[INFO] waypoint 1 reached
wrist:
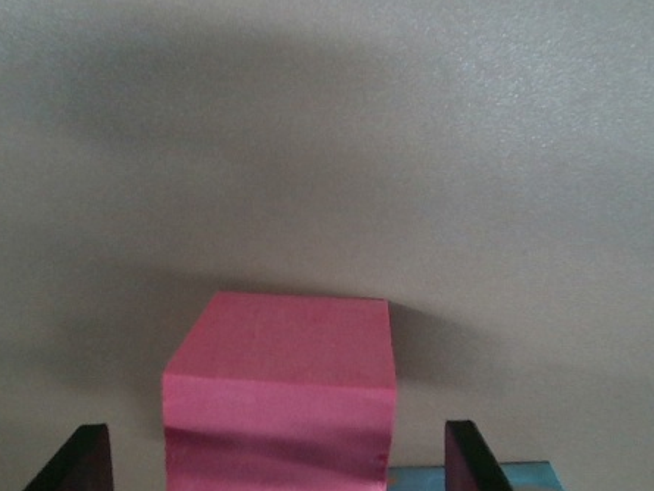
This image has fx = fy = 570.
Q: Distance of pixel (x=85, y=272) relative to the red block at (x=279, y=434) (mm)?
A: 96 mm
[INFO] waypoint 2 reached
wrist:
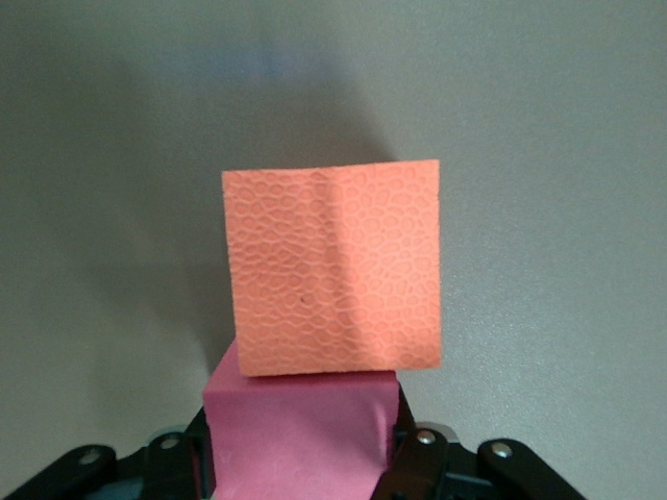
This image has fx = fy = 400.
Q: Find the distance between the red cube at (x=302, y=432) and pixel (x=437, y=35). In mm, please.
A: 156 mm
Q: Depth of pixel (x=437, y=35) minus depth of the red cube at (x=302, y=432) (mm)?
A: 36 mm
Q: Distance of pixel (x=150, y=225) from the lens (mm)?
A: 176 mm
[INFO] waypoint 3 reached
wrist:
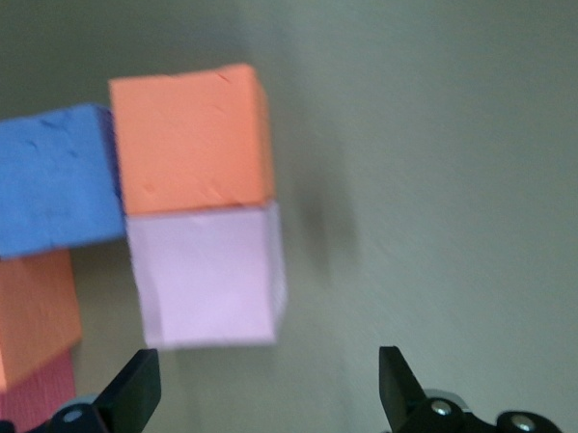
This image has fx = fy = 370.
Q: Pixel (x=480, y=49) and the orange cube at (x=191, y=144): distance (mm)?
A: 170 mm
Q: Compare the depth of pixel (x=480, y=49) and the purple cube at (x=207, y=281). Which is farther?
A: pixel (x=480, y=49)
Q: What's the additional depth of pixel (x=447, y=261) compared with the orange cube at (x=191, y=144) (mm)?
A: 61 mm
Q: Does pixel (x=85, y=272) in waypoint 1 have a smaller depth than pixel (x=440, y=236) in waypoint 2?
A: no
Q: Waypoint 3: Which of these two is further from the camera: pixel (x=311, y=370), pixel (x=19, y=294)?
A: pixel (x=311, y=370)
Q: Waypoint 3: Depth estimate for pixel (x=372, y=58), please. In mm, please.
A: 211 mm
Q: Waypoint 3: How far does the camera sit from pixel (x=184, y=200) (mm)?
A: 161 mm
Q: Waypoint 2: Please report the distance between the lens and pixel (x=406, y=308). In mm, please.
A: 112 mm
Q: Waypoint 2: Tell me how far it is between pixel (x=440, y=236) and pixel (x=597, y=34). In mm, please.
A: 99 mm
